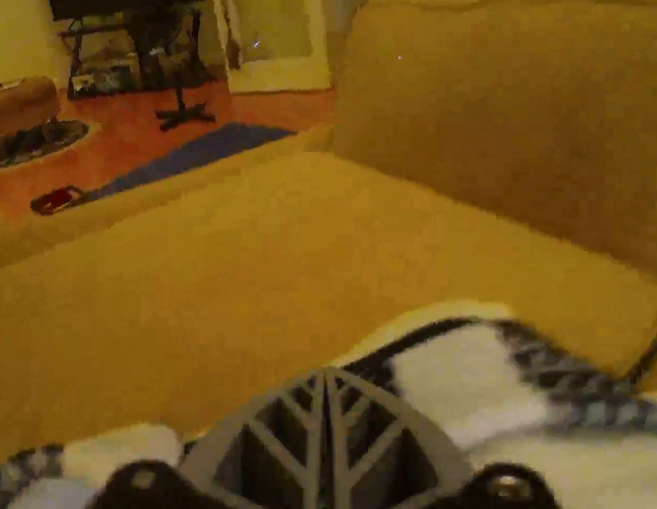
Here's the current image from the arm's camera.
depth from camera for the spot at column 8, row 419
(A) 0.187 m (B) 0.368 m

B

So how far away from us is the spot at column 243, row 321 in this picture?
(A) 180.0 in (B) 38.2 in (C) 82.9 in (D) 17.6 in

D

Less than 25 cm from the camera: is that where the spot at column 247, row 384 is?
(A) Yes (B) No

B

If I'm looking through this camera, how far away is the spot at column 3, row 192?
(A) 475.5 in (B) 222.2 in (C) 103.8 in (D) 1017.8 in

C

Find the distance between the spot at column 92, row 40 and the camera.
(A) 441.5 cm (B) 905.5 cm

A

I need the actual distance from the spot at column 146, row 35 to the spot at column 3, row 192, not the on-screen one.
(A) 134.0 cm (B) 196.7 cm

B

